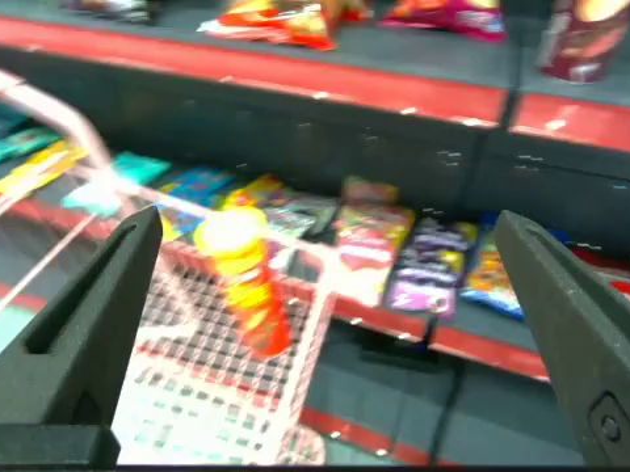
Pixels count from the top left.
the spot at pixel (x=120, y=117) minus the spot at pixel (x=278, y=66) depth: 52.6 centimetres
viewer distance to the spot at pixel (x=265, y=169): 100.9 centimetres
foreground pick, the spot at pixel (x=411, y=307) vs the spot at pixel (x=496, y=100): the spot at pixel (x=496, y=100)
depth to the spot at pixel (x=389, y=146): 87.0 centimetres
